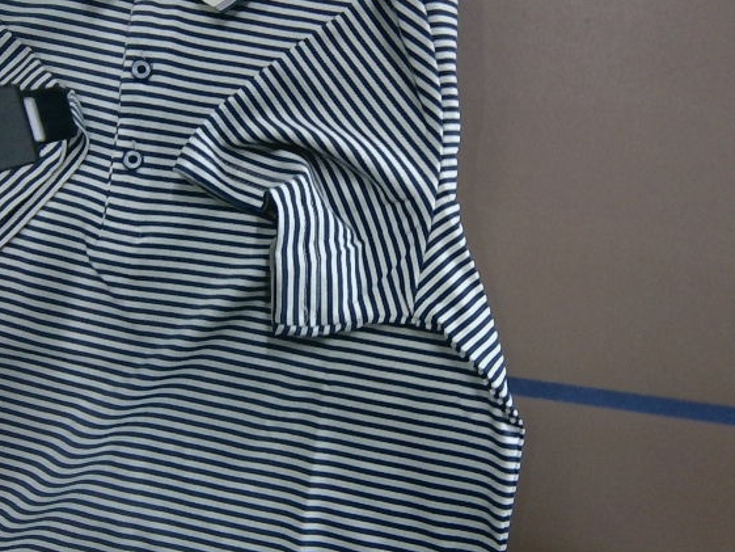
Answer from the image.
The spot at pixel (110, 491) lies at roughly 33.3 centimetres from the camera.
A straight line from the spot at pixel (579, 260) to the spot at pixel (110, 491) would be 28.4 centimetres long.
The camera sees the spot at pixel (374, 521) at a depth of 32.3 centimetres.
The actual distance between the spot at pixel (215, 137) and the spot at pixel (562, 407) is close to 23.6 centimetres.
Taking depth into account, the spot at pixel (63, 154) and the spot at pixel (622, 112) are 30.8 centimetres apart.
